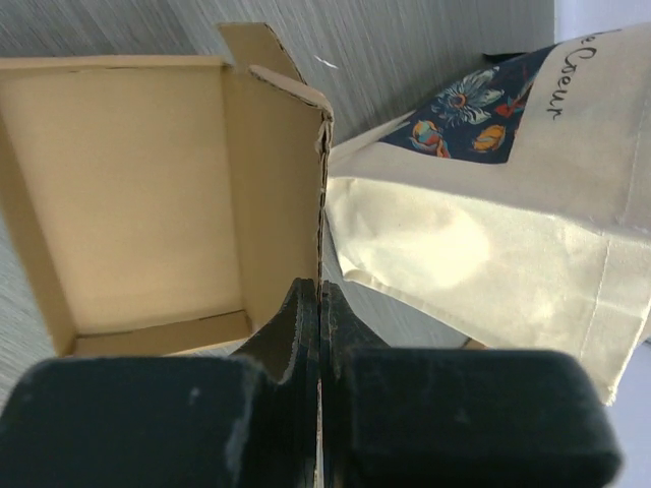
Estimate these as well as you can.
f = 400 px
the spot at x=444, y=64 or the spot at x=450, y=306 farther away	The spot at x=444, y=64
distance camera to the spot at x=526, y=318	11.8 in
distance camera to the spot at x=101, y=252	11.0 in
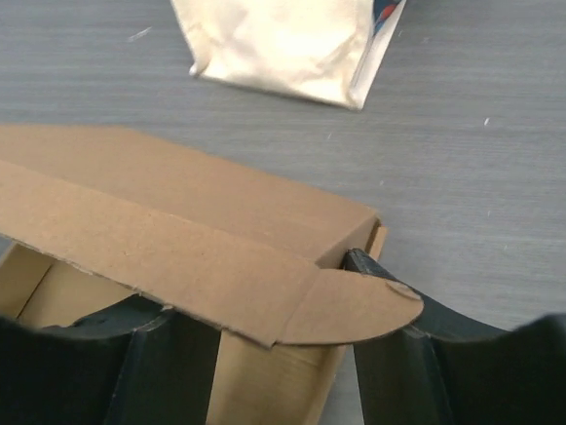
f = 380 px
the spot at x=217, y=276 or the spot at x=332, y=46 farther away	The spot at x=332, y=46
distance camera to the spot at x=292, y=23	9.7 in
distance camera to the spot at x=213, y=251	3.7 in
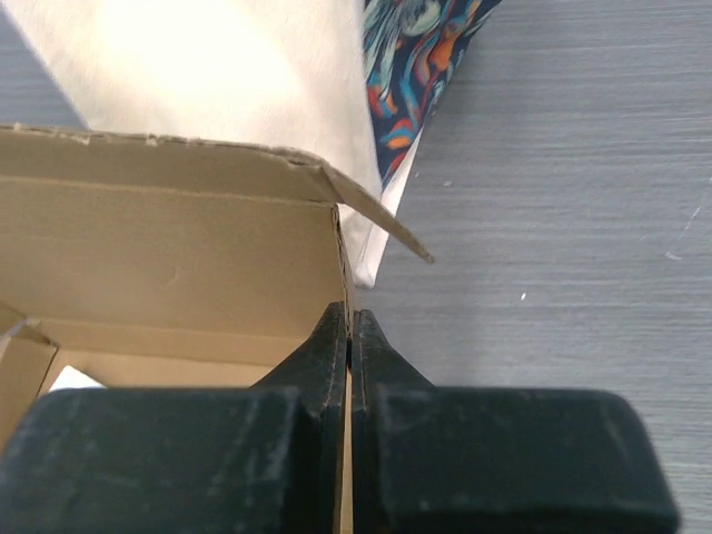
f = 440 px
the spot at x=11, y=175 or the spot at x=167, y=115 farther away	The spot at x=167, y=115
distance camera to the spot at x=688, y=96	12.2 in
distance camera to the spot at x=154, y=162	4.2 in
